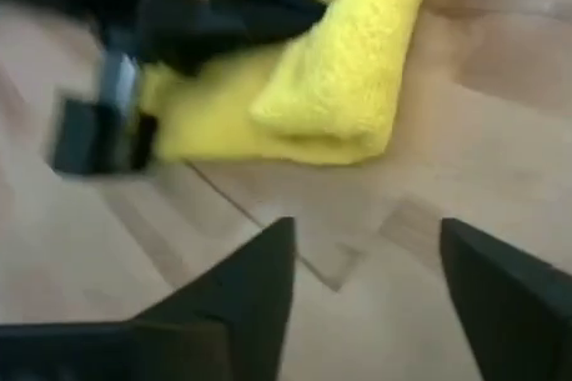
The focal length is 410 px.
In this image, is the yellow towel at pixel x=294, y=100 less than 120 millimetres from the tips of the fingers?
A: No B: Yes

B

